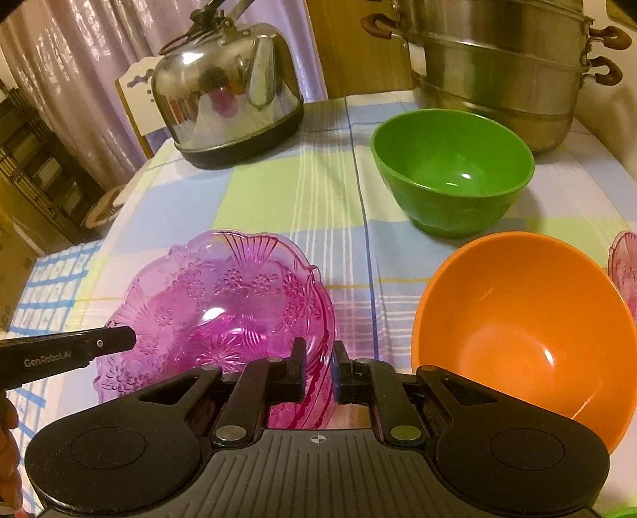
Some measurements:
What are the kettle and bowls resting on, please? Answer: A table with a checked tablecloth
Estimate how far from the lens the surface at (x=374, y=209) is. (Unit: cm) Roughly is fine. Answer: approx. 30 centimetres
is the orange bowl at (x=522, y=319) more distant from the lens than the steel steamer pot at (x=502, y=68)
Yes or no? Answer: no
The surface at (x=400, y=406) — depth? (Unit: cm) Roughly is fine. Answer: approx. 7 centimetres
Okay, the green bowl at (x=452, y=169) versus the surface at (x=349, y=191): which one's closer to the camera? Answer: the green bowl at (x=452, y=169)
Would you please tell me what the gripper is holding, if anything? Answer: Nothing clearly held; its jaws are apart
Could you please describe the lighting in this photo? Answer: The scene is brightly lit, with shiny highlights on the bowls.
